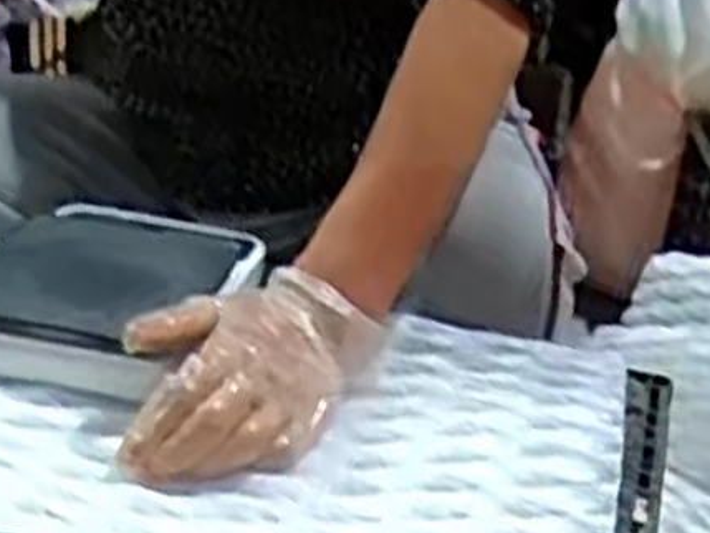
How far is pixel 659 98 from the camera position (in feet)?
5.71

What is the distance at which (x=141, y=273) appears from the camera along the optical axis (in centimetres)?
80.1

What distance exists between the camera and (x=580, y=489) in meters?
0.66

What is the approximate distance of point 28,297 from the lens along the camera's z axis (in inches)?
30.23

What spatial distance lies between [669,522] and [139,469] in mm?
584

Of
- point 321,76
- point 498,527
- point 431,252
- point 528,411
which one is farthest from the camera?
point 321,76

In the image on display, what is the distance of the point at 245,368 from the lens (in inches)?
26.13

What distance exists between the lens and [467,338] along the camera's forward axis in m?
0.78

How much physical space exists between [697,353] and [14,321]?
0.69 meters

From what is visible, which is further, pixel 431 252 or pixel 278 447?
pixel 431 252

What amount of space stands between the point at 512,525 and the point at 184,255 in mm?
296

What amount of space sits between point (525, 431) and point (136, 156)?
464 mm

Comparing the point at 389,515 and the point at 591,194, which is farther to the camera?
the point at 591,194

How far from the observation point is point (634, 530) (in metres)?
0.66

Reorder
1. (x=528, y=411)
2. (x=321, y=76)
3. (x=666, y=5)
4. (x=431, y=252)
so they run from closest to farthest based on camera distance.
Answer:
(x=528, y=411), (x=431, y=252), (x=321, y=76), (x=666, y=5)

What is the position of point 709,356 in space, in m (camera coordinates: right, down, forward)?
(0.332, 0.085, 1.189)

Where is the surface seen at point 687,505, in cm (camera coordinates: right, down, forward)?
(28.5, 20.5, 108.8)

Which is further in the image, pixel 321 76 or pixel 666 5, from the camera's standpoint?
pixel 666 5

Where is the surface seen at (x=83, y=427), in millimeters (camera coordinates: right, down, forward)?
(-144, 86, 694)

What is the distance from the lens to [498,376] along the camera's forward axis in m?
0.74

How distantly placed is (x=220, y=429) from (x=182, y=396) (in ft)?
0.08

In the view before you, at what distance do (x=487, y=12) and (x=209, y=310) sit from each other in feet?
0.80

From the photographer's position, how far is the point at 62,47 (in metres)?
1.38
